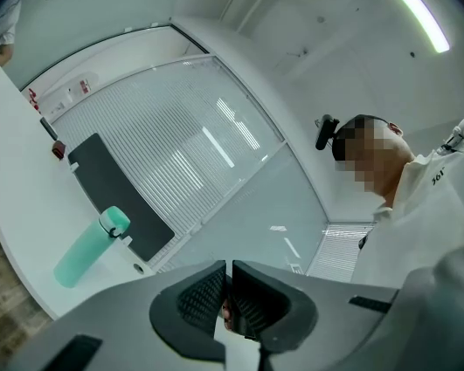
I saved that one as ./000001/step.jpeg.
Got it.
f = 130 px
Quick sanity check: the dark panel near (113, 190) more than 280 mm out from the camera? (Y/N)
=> Y
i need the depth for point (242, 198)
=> roughly 1004 mm
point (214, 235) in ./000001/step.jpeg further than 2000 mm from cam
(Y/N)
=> N
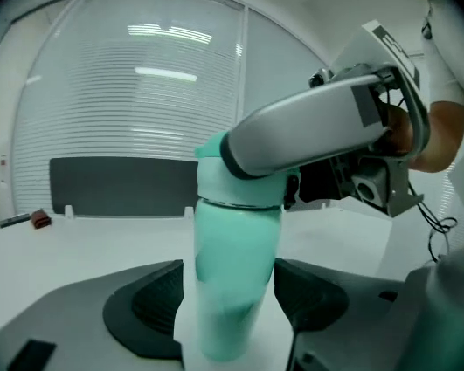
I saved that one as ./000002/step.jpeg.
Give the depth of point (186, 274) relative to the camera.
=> roughly 233 mm
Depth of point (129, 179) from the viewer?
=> roughly 459 mm
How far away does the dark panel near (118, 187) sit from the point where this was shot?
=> roughly 441 mm
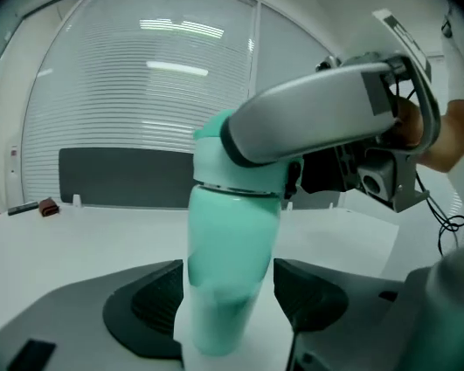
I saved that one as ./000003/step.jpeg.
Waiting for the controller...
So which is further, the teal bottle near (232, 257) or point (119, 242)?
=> point (119, 242)
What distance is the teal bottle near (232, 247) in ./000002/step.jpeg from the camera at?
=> roughly 69 mm
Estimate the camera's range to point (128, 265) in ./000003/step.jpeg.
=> roughly 199 mm
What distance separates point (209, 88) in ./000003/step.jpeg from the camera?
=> roughly 569 mm
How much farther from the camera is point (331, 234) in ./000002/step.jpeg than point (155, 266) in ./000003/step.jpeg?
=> 421 mm
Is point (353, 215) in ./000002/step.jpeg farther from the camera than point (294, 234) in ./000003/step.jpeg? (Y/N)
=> Y
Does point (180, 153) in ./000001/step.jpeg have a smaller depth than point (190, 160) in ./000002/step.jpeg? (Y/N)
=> N
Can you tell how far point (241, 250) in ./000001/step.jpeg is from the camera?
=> roughly 917 mm
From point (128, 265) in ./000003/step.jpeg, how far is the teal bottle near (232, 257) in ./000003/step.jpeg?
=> roughly 271 mm
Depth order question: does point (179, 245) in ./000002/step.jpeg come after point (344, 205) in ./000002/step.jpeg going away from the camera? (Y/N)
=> N
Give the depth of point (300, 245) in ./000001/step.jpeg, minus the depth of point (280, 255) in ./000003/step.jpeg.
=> 902 mm
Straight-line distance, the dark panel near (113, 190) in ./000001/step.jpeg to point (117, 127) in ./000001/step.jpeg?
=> roughly 432 mm
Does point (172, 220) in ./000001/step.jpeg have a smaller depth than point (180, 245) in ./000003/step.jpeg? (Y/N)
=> N
